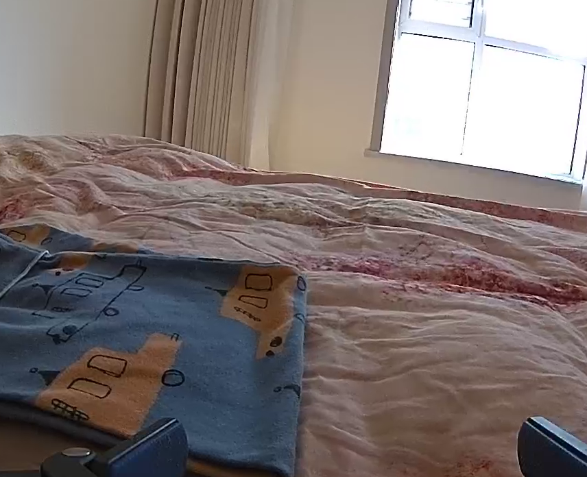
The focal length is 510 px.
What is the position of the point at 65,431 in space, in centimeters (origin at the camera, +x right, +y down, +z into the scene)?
(-8.3, 6.6, 16.1)

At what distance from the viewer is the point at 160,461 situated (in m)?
0.112

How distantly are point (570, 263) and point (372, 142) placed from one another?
2428 millimetres

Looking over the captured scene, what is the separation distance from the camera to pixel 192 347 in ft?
0.727

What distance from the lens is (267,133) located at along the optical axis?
2.798 metres

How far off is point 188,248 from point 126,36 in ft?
8.533

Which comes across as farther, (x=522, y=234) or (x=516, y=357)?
(x=522, y=234)

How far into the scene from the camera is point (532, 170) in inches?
114.47

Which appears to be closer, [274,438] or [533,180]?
[274,438]

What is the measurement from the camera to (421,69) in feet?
10.778

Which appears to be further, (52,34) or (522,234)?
(52,34)

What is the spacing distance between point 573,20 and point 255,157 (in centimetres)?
243.4

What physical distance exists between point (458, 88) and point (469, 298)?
3.286 meters

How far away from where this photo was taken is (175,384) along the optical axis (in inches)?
7.71

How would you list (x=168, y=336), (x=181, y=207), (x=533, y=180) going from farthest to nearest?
(x=533, y=180), (x=181, y=207), (x=168, y=336)

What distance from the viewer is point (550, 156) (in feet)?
10.571

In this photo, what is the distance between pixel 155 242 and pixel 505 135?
3.319m

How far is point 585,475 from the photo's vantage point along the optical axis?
8.4 cm

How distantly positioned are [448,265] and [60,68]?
221.8cm

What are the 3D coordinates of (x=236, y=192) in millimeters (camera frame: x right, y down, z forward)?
(-72, -59, 647)

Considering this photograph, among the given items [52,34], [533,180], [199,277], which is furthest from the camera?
[533,180]

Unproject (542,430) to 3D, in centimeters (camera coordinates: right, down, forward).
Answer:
(6.0, 4.6, 10.9)

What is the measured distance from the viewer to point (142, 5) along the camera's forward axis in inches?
104.39
